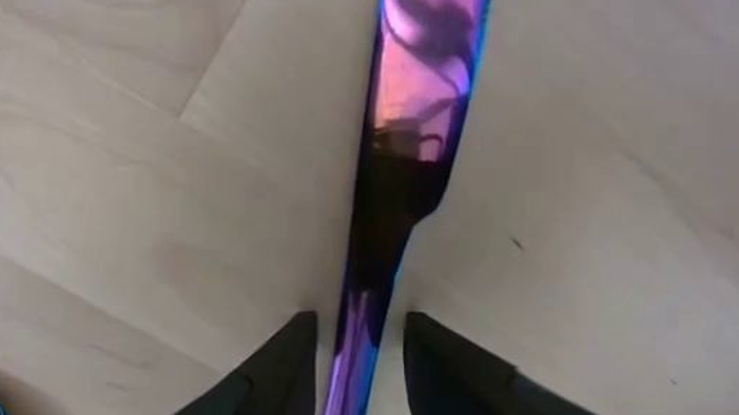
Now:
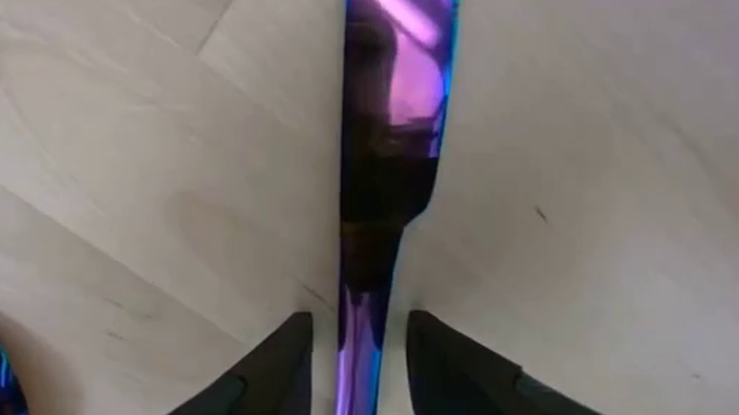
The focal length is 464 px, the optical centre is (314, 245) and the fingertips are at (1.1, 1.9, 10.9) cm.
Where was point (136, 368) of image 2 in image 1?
[133, 413]
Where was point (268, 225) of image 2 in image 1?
[253, 267]
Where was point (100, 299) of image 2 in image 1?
[95, 351]
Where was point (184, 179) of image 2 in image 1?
[169, 229]
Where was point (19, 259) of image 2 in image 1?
[12, 318]
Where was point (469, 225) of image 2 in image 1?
[452, 254]
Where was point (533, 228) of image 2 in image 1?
[510, 255]
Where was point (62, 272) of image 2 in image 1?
[55, 327]
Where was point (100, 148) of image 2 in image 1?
[87, 207]
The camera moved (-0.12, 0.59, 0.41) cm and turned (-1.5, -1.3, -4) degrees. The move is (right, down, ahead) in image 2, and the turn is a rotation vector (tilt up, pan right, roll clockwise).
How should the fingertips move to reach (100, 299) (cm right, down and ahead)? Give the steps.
In image 1: (95, 351)
Lens distortion: small
With the camera's turn undone = (95, 351) rotated by (1.5, 1.3, 4) degrees = (103, 322)
Disparity in y = 322 - 299 = 23 px
Pixels from centre = 322 - 245 = 77 px
Depth = (focal length * move down - pixels from centre * move ahead) / disparity = (464 * 0.59 - 77 * 0.41) / 23 = (273.76 - 31.57) / 23 = 242.19 / 23 = 10.5 cm
Right of the camera = (x - centre x) * depth / focal length = (100 - 314) * 10.5 / 464 = -4.8 cm
Down from the camera = (y - centre y) * depth / focal length = (299 - 245) * 10.5 / 464 = 1.2 cm
Offset = (right, down, depth) - fingertips = (-4.8, 1.2, 10.5) - (1.1, 1.9, 10.9) = (-5.9, -0.7, -0.4) cm
Would closing now pinch that exact spot? no
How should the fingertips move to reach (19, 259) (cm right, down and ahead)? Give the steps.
In image 1: (12, 318)
Lens distortion: small
With the camera's turn undone = (12, 318) rotated by (1.5, 1.3, 4) degrees = (24, 284)
Disparity in y = 284 - 259 = 25 px
Pixels from centre = 284 - 245 = 39 px
Depth = (focal length * move down - pixels from centre * move ahead) / disparity = (464 * 0.59 - 39 * 0.41) / 25 = (273.76 - 15.99) / 25 = 257.77 / 25 = 10.3 cm
Right of the camera = (x - centre x) * depth / focal length = (19 - 314) * 10.3 / 464 = -6.5 cm
Down from the camera = (y - centre y) * depth / focal length = (259 - 245) * 10.3 / 464 = 0.3 cm
Offset = (right, down, depth) - fingertips = (-6.5, 0.3, 10.3) - (1.1, 1.9, 10.9) = (-7.6, -1.6, -0.6) cm
Would closing now pinch that exact spot? no
